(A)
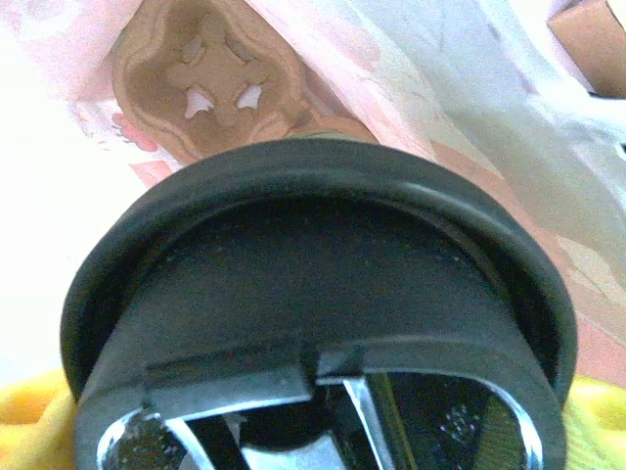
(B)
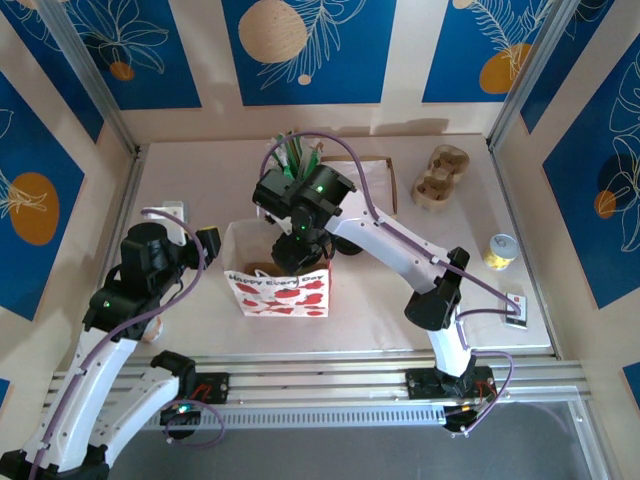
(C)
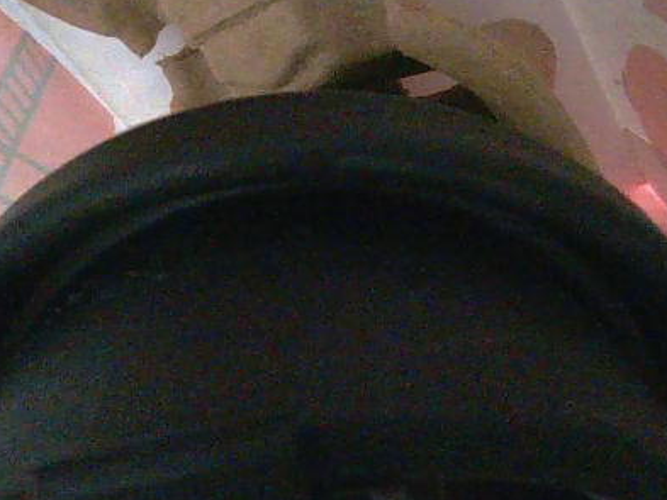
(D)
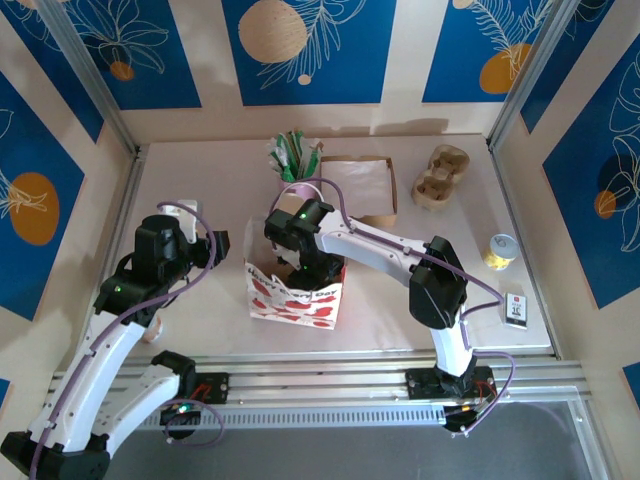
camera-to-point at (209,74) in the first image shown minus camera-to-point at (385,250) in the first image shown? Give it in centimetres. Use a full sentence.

From the camera, the point at (209,74) in the first image shown is more distant than the point at (385,250) in the first image shown by 19.2 centimetres.

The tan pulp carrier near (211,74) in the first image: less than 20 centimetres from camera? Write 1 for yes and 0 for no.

0

